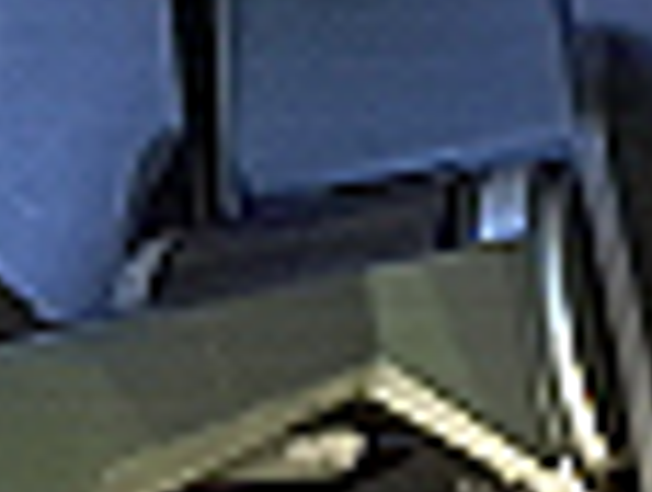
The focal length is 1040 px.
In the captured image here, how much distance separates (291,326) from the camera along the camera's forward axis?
0.761ft

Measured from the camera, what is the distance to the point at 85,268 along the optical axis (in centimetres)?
52.1

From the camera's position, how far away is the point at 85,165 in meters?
0.525

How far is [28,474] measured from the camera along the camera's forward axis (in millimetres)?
156

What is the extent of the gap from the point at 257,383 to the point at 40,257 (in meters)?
0.346

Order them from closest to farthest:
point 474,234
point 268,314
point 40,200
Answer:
point 268,314 < point 474,234 < point 40,200

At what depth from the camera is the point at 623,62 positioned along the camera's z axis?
1.283ft

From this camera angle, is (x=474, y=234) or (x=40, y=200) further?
(x=40, y=200)

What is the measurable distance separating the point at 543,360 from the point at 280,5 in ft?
0.869

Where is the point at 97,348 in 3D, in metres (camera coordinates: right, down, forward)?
(-0.038, 0.017, 0.174)

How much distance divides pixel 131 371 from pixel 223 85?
14.00 inches

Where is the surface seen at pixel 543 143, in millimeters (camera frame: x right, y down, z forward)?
(92, -44, 435)

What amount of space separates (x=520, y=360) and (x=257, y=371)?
123mm

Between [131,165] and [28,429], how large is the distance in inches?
14.31

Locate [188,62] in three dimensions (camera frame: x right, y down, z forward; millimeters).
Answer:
(-68, -91, 510)

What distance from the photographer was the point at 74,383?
0.168m

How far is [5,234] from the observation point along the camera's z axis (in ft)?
1.791

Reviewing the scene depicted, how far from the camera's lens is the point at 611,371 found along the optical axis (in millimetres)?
352

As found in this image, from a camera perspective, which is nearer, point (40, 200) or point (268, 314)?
point (268, 314)

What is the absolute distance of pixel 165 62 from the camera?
0.506m

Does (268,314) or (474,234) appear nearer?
(268,314)

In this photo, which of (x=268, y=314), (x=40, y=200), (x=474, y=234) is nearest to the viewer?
(x=268, y=314)

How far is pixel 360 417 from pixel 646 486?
0.407 feet
